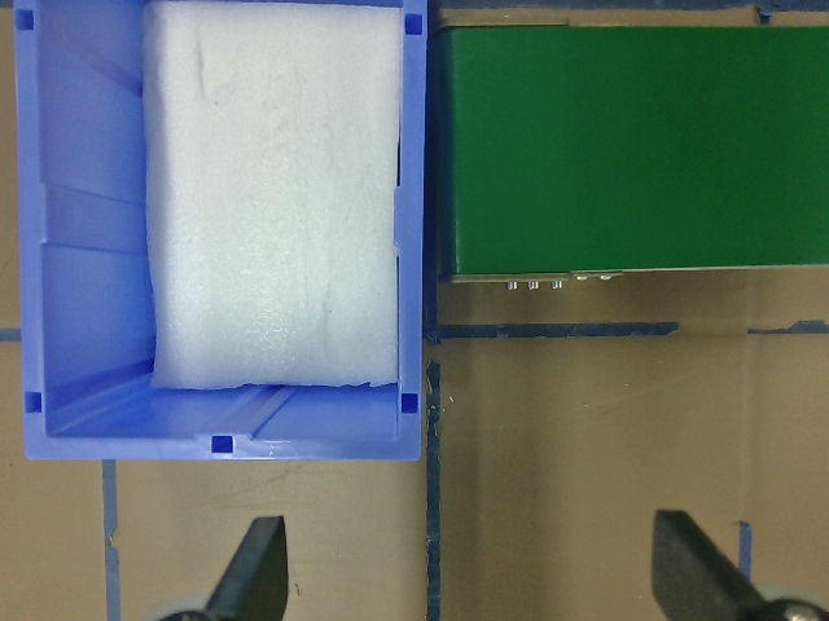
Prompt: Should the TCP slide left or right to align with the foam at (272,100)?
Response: Left, no doubt.

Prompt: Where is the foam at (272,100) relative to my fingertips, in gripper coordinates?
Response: Shift 11.2 cm left, 17.1 cm up and 26.2 cm forward.

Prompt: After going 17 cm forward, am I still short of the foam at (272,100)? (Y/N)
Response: Y

